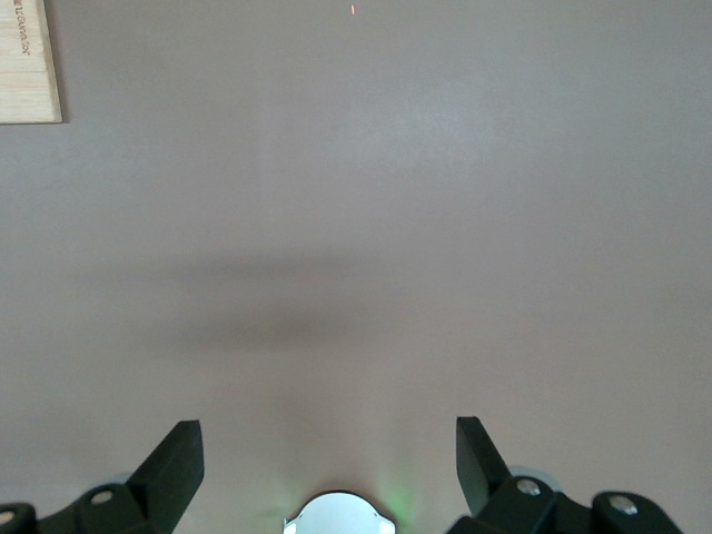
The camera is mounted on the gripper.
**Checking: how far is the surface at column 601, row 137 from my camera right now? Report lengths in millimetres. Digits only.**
599

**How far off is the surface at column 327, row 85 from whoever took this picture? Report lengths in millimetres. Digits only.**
591

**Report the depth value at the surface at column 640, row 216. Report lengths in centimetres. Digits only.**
62.0

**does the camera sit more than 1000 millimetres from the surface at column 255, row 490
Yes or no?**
no

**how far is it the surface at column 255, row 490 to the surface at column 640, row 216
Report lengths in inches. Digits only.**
29.3

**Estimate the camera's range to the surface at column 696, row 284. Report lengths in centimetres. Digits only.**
63.8

